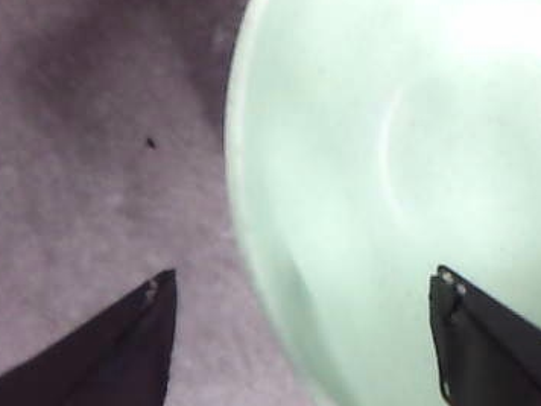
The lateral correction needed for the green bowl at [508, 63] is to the right.
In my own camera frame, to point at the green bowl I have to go up.
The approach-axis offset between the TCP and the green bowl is 100mm.
